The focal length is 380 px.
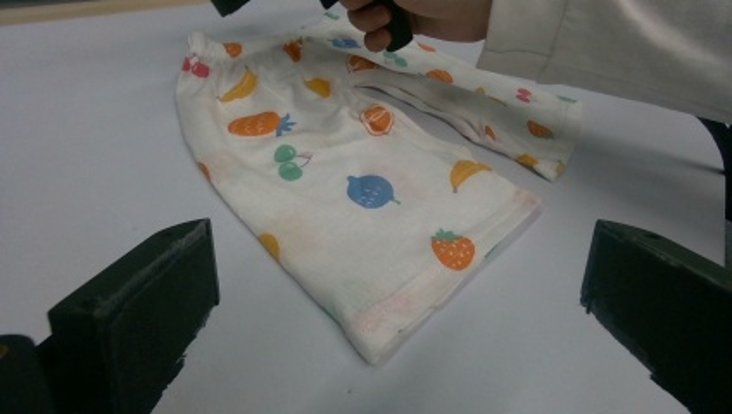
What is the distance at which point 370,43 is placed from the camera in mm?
293

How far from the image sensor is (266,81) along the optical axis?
0.28 metres

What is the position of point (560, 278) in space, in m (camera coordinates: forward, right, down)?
(0.207, 0.108, 0.040)

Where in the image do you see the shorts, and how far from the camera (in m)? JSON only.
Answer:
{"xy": [363, 188], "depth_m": 0.226}

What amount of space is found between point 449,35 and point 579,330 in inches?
8.72

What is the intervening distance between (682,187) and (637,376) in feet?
0.68

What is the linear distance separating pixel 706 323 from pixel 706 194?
12.79 inches

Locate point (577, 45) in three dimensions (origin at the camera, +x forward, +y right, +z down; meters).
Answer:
(0.243, 0.138, -0.106)

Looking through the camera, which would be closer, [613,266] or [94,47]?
[613,266]

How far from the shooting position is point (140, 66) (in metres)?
0.29

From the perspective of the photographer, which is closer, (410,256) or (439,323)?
(439,323)

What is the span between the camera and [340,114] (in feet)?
0.87

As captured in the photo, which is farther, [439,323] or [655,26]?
[655,26]

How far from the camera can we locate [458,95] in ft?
1.08

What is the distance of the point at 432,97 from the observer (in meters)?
0.32

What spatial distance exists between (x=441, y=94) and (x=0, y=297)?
0.30 m

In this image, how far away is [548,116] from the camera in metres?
0.34

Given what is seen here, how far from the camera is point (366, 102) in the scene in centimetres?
28.1
